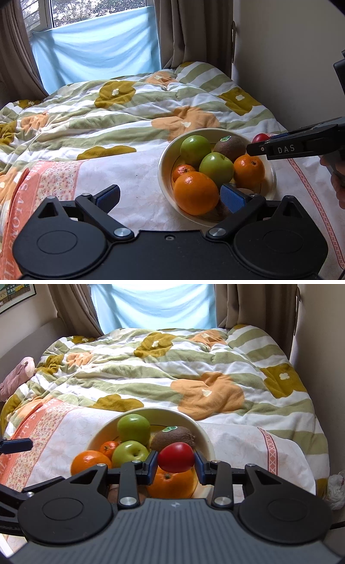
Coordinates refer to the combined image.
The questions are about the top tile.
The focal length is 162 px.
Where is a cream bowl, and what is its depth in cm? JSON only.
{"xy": [165, 155], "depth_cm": 27.4}
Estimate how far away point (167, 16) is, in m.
0.838
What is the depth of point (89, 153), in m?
0.591
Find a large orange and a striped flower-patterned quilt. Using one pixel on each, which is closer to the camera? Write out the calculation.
Large orange: pixel (195, 193), depth ≈ 18.8 cm
Striped flower-patterned quilt: pixel (129, 112), depth ≈ 75.2 cm
Depths: 18.8 < 75.2
Answer: large orange
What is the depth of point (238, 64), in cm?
110.4
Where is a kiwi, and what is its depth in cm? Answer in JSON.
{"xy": [232, 145], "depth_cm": 26.8}
